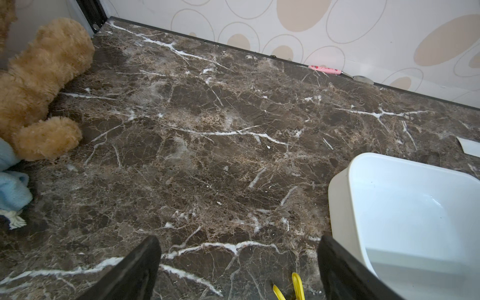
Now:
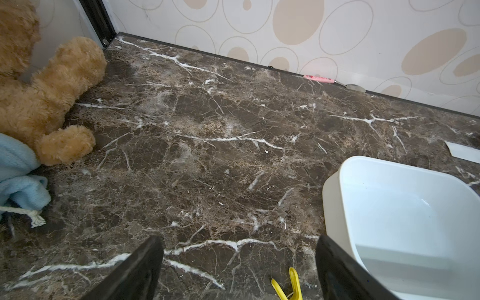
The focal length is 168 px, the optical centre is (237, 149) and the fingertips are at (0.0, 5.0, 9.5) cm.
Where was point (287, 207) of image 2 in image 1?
[290, 207]
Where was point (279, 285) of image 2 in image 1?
[281, 291]
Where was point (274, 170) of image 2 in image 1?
[276, 167]
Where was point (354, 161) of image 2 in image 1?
[364, 158]
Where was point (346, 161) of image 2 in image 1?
[356, 158]
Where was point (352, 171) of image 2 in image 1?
[362, 169]
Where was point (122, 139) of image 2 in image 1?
[112, 132]
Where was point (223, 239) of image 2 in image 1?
[221, 242]
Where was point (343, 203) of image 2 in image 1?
[353, 203]
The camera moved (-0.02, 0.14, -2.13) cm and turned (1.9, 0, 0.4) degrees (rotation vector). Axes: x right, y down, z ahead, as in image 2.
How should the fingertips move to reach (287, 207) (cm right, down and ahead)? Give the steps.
Match in image 1: (290, 207)
Lens distortion: small
Corrected for the turn = (290, 207) rotated by (-1.9, 0, -0.4) degrees = (291, 213)
Shift in y = 213 − 207 = 6 px, too small to triangulate
Estimated depth ≈ 26.9 cm
Right of the camera ≈ 8.0 cm
Down from the camera ≈ 8.6 cm
Offset = (right, down, depth) − fingertips = (8.0, 8.6, 26.9) − (0.0, 5.0, 9.5) = (8.0, 3.6, 17.4) cm
Is that point where the fingertips would close? no
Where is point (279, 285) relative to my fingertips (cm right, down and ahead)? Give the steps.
Match in image 1: (281, 291)
Lens distortion: small
Corrected for the turn = (281, 291) rotated by (-1.9, 0, -0.4) degrees = (283, 301)
Shift in y = 301 − 285 = 16 px
Pixels from centre = 301 − 149 = 152 px
Depth = (focal length × move down − pixels from centre × move ahead) ÷ shift = (168 × 0.14 − 152 × (-2.13)) ÷ 16 = (23.52 − (-323.76)) ÷ 16 = 347.28 ÷ 16 = 21.7 cm
Right of the camera ≈ 5.5 cm
Down from the camera ≈ 16.4 cm
Offset = (right, down, depth) − fingertips = (5.5, 16.4, 21.7) − (0.0, 5.0, 9.5) = (5.5, 11.4, 12.2) cm
Is that point where the fingertips would close? no
